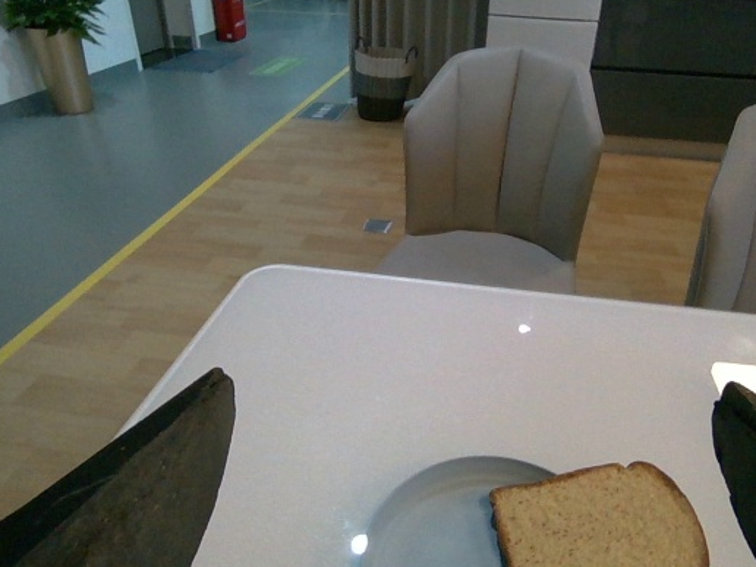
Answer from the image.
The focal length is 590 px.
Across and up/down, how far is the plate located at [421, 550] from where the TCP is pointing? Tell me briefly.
Approximately 0.2 inches left and 13.4 inches down.
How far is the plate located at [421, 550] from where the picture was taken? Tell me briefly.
That's 17.7 inches.
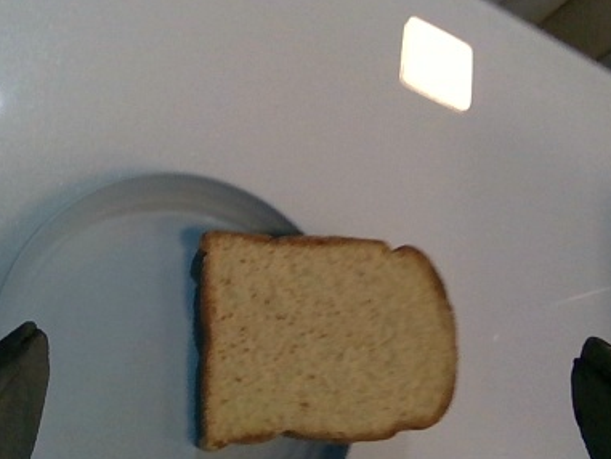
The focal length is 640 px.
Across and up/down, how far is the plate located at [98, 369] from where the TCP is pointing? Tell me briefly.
Approximately 3.3 inches left and 6.3 inches down.
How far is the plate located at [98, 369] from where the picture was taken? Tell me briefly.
That's 12.7 inches.
